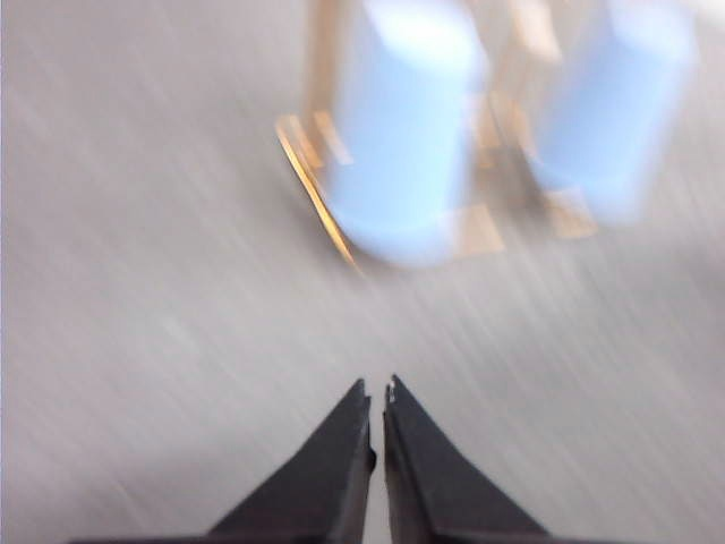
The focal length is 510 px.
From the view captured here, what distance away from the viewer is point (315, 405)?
0.942ft

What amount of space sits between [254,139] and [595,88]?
27.0 centimetres

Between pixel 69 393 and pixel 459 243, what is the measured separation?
27.1 cm

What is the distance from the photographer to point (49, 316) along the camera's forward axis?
29.6 centimetres

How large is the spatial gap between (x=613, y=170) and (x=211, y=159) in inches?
11.91

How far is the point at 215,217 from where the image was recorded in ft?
1.224

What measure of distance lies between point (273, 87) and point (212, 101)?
64 millimetres

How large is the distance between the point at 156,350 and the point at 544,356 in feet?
0.783

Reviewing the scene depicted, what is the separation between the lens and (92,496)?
0.237 m

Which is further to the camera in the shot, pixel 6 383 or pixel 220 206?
pixel 220 206

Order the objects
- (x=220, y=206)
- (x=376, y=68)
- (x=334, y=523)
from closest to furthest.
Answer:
(x=334, y=523), (x=376, y=68), (x=220, y=206)

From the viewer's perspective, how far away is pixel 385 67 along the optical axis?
25.1cm

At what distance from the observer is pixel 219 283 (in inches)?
13.10

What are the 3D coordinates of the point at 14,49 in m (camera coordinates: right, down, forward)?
(-0.336, -0.206, 0.475)

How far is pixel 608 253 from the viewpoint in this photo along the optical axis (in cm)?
41.8

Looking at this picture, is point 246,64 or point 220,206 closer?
point 220,206

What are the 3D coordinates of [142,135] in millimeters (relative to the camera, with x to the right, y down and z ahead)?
(-192, -111, 422)

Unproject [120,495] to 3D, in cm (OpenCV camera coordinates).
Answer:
(-11.9, 10.4, 24.0)

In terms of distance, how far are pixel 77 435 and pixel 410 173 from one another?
21.5 cm

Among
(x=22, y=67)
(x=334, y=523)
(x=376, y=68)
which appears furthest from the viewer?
(x=22, y=67)

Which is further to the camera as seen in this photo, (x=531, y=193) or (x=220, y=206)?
(x=531, y=193)

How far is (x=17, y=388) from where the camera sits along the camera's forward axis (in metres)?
0.266

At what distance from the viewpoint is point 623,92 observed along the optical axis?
315mm
